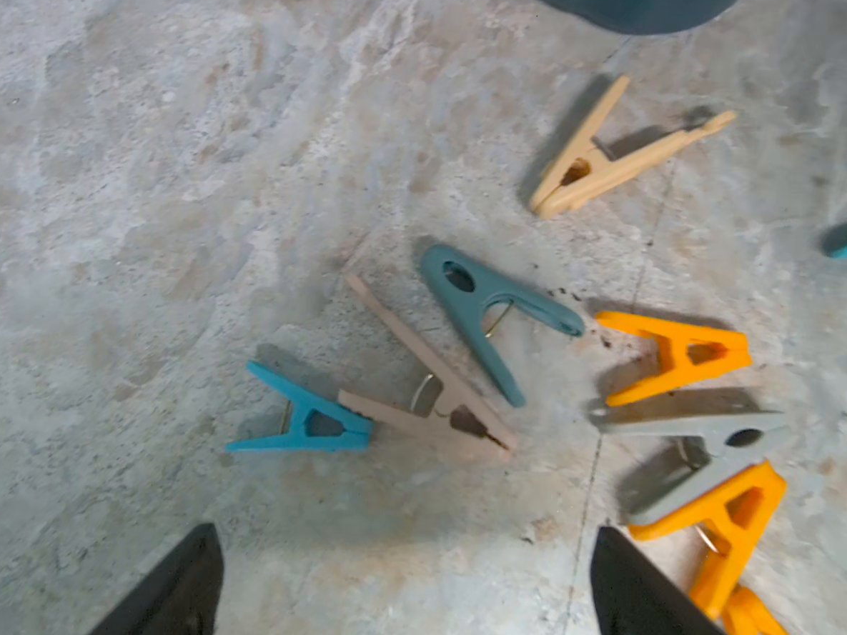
fingertips to the blue peg at [468, 286] - 9.1 cm
forward gap from fingertips along the gripper's axis to the orange peg at [721, 345] - 6.7 cm
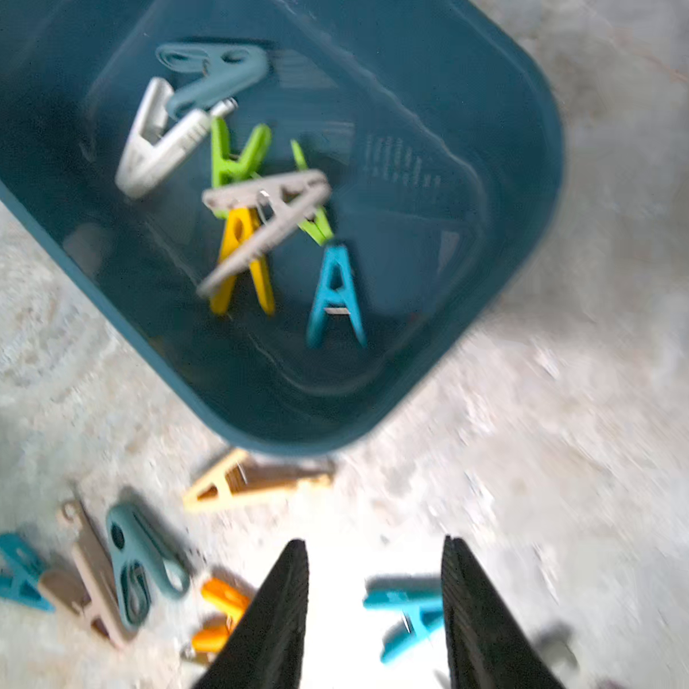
fingertips to the green peg at [317, 228] - 14.5 cm
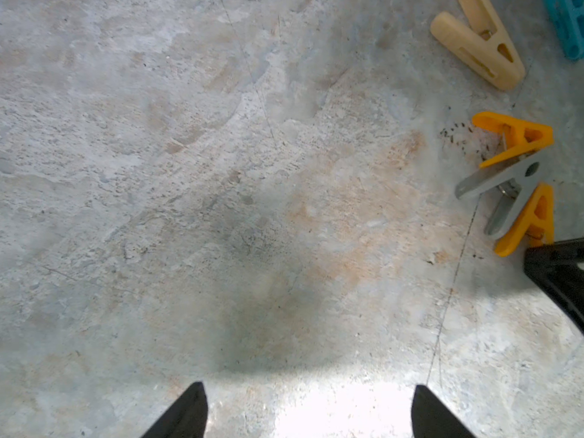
fingertips to the blue pin at [569, 10] - 24.6 cm
